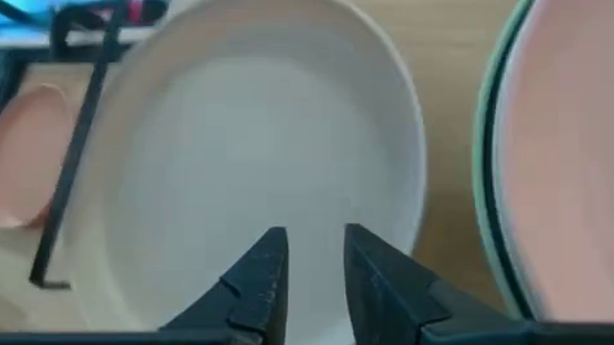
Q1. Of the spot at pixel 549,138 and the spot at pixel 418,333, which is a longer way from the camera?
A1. the spot at pixel 549,138

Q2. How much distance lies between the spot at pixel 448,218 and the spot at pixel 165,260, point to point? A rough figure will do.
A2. 5 inches

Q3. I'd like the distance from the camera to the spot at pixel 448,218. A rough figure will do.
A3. 6 inches

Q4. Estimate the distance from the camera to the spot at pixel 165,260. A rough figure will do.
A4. 8 inches

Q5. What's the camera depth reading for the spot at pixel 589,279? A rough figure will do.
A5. 5 inches

